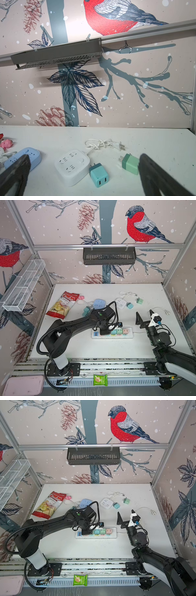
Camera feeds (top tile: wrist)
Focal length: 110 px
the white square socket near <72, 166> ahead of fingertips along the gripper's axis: 14.8 centimetres
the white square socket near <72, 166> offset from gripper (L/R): 3.4 centimetres left
